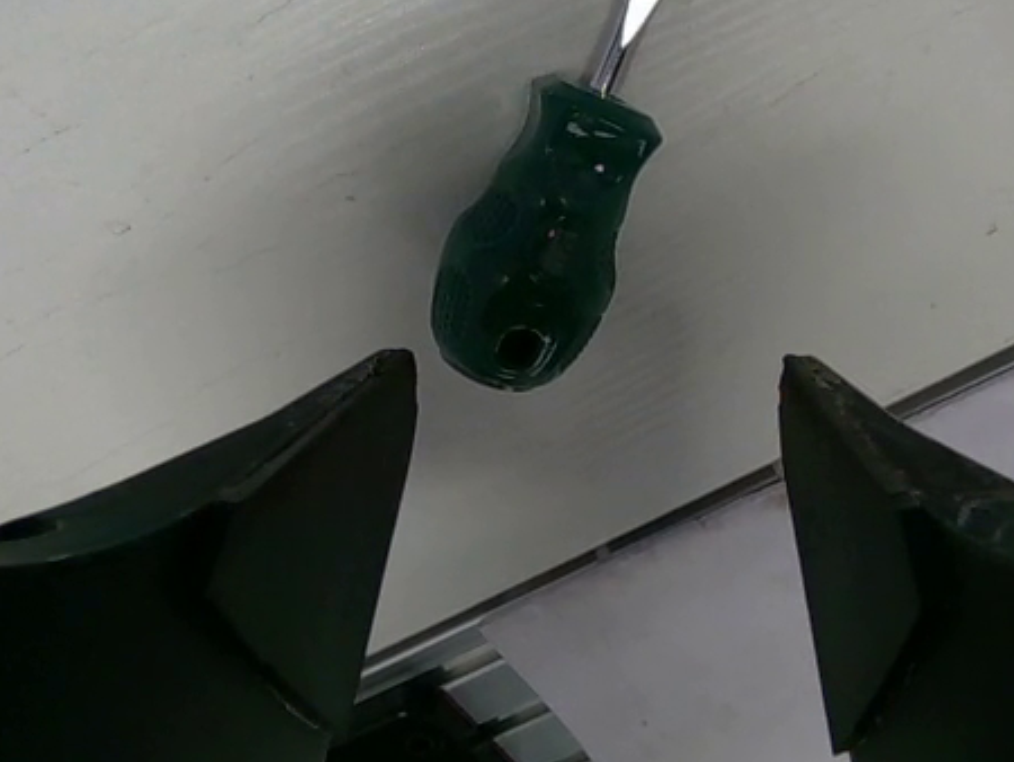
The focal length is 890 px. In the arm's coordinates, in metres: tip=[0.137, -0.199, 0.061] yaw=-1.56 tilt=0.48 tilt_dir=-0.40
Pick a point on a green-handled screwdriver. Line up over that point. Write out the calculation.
Green-handled screwdriver: pixel (548, 240)
Spot straight below the gripper: (575, 317)
Error right in the picture ~ -0.004 m
Error up in the picture ~ 0.015 m
Picture right, in the arm's axes = (cos(yaw), sin(yaw)) = (cos(-1.56), sin(-1.56)) = (0.011, -1.000)
Picture up, in the arm's axes = (-sin(yaw), cos(yaw)) = (1.000, 0.011)
Move = error right * picture right + error up * picture up = -0.004 * (0.011, -1.000) + 0.015 * (1.000, 0.011) = (0.015, 0.004) m
Goal = tip + move = (0.137, -0.199) + (0.015, 0.004) = (0.152, -0.195) m
Length of the move = sqrt(0.015**2 + 0.004**2) = 0.016 m
Already lined up (within 0.02 m)? 0.016 < 0.02, so yes
